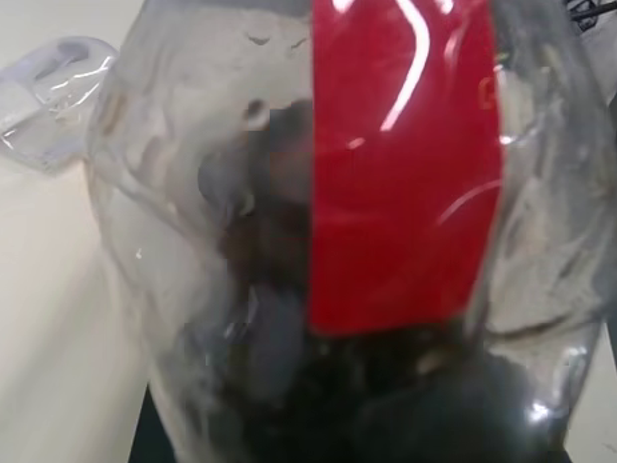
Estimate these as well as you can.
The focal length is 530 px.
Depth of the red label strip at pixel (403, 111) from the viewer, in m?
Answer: Maybe 0.075 m.
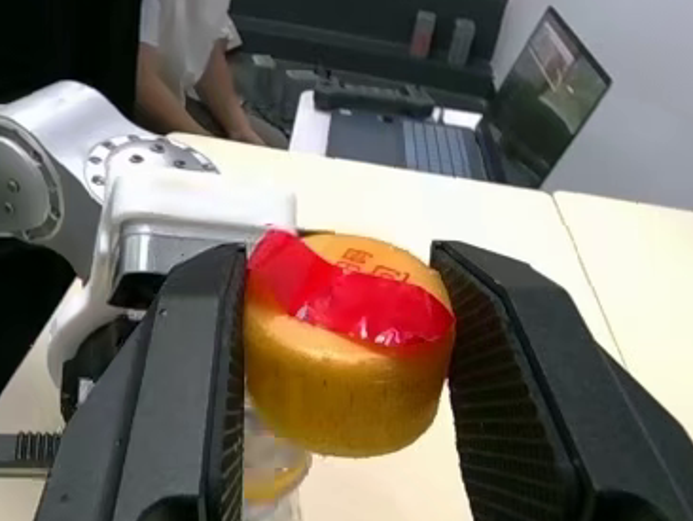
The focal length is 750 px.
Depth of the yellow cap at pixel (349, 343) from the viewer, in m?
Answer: Maybe 0.084 m.
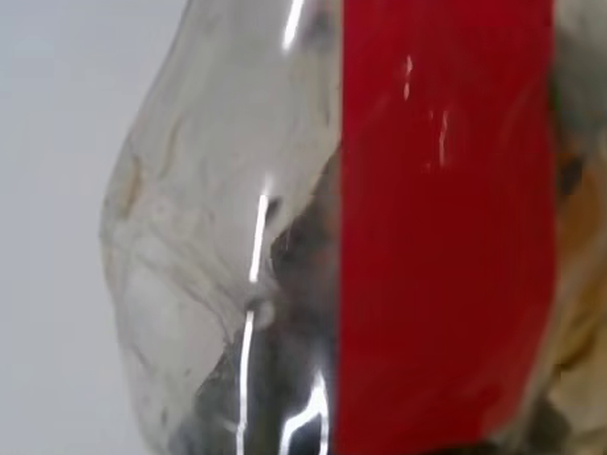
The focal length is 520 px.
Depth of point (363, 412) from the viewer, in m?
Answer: Maybe 0.080 m.
